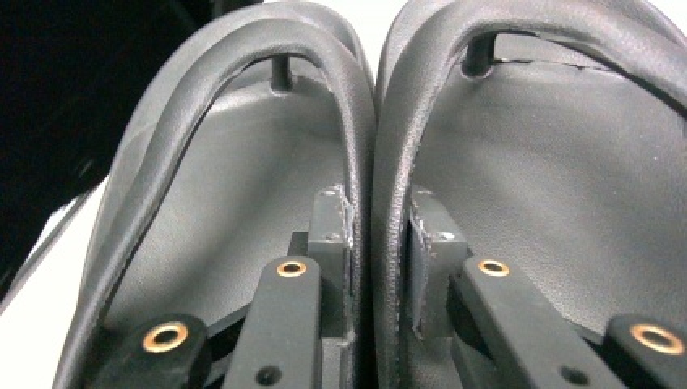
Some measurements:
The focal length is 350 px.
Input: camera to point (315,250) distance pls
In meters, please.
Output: 0.083
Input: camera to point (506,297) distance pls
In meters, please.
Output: 0.066
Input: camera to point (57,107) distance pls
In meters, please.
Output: 1.037
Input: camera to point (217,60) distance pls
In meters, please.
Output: 0.126
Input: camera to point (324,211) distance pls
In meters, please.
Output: 0.095
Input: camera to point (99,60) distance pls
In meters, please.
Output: 1.092
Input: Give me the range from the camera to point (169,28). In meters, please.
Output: 1.260
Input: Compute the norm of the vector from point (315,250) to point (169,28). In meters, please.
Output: 1.463
